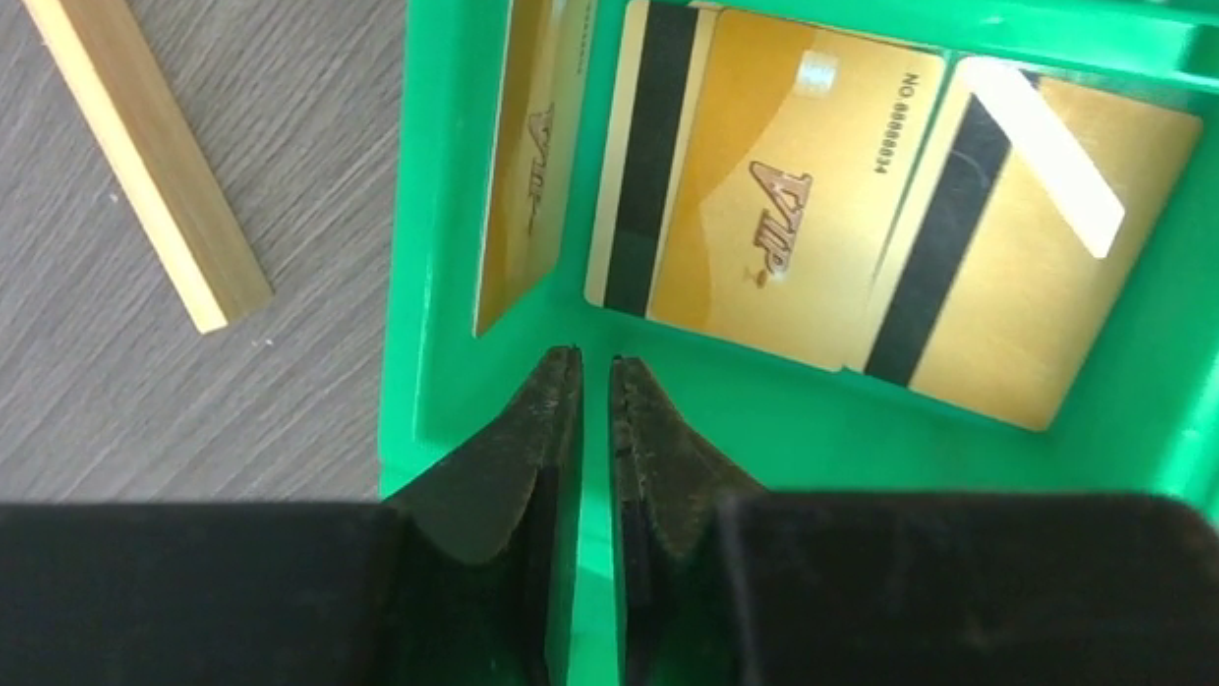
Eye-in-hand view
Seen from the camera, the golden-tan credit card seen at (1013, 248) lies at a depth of two hundred five millimetres.
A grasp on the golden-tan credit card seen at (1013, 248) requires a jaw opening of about fifty-four millimetres.
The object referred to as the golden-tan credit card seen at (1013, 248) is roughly eighty-five millimetres long.
